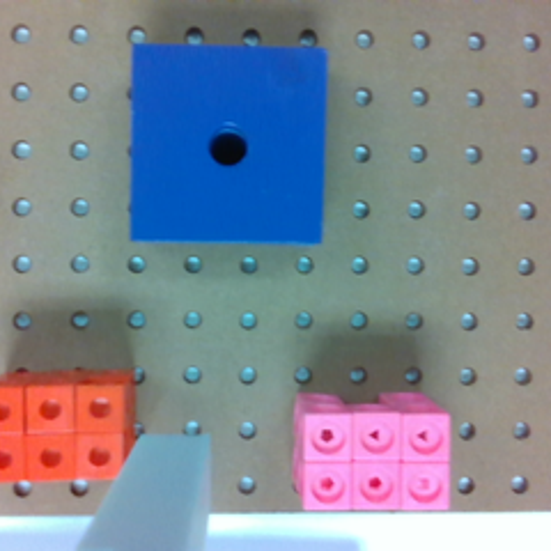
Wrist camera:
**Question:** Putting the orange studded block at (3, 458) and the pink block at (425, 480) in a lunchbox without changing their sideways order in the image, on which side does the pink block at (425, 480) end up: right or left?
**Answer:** right

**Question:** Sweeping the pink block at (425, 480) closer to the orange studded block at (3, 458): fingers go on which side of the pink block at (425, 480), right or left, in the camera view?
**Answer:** right

